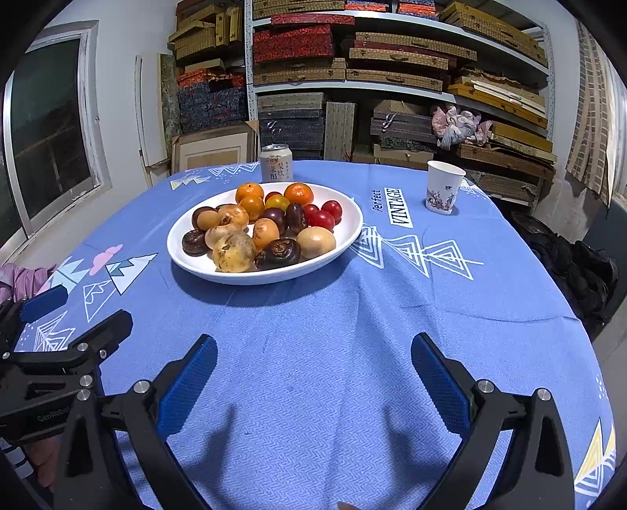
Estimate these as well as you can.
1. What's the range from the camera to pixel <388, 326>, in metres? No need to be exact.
0.20 m
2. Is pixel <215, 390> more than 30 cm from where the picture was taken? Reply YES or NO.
NO
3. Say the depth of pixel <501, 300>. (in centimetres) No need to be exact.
22 cm
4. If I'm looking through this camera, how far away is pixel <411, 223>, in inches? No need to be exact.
14 in
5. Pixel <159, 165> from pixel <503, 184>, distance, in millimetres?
2217 mm
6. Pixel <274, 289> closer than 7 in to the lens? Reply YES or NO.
NO
